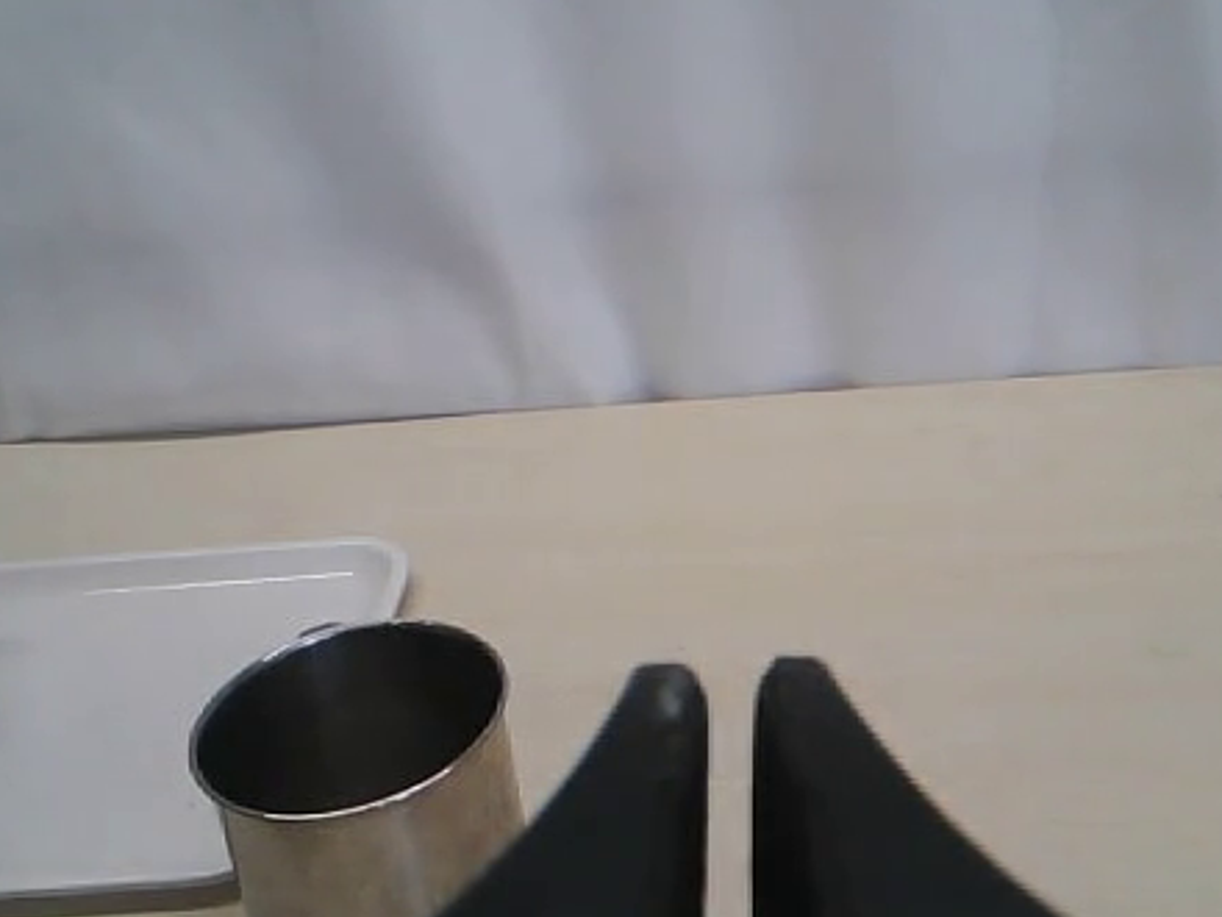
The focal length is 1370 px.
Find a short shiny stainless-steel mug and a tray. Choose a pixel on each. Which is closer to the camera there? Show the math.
Short shiny stainless-steel mug: at (356, 754), depth ≈ 40.9 cm
Tray: at (40, 796), depth ≈ 46.9 cm
Comparison: 40.9 < 46.9
Closer: short shiny stainless-steel mug
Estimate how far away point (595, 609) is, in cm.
54.5
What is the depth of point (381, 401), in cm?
73.2
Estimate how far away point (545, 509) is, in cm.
62.3
